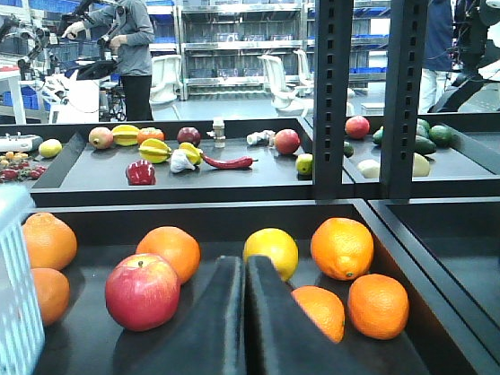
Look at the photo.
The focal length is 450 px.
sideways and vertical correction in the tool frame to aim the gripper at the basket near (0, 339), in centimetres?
Left by 20.5 cm, down by 20.2 cm.

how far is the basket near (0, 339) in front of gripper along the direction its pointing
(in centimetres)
22.3 cm.

